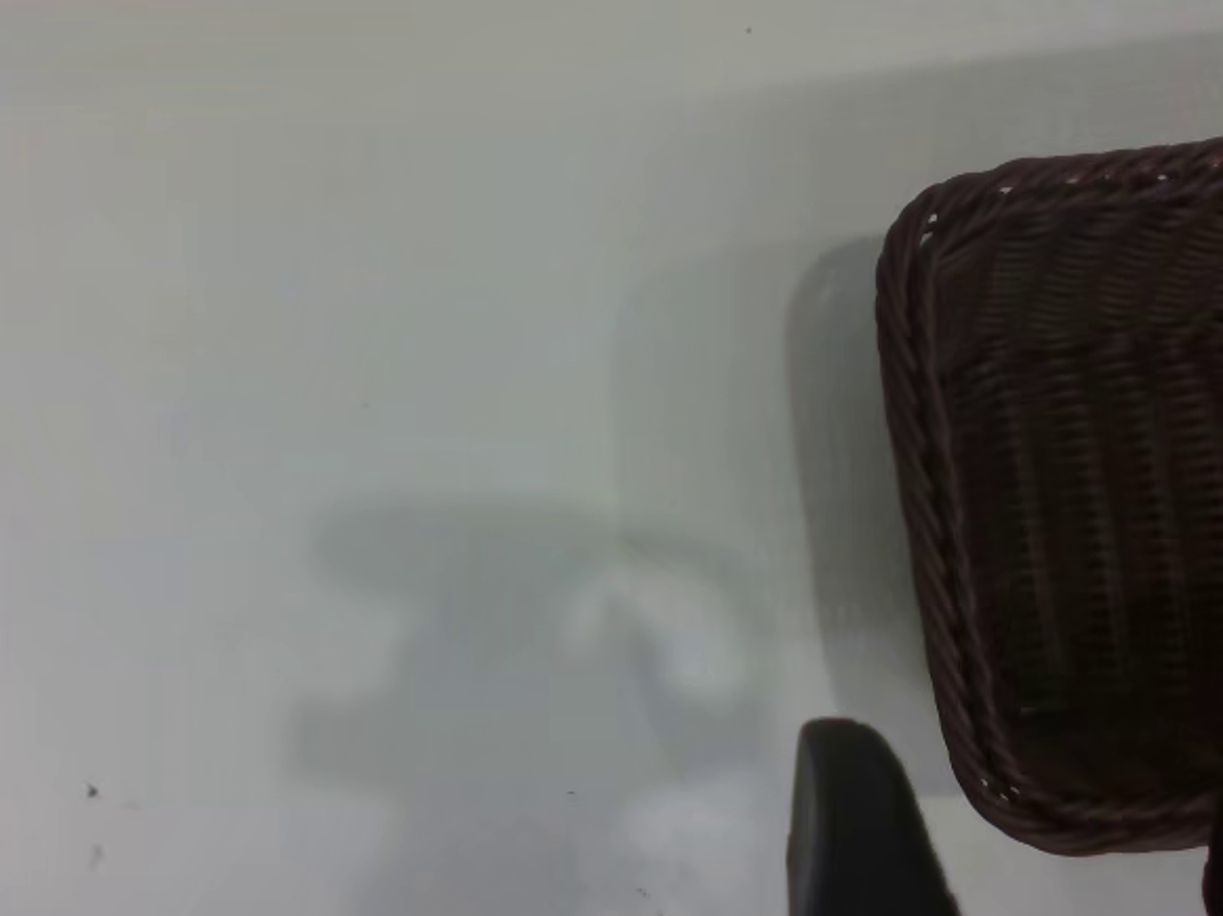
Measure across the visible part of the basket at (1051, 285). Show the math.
Physical size ≈ 19.9 cm
Edge pixels: (1049, 158), (1049, 849)
Apparent size = 849 - 158 = 691 px
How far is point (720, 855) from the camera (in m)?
0.456
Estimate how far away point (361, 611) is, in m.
0.463
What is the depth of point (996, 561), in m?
0.461
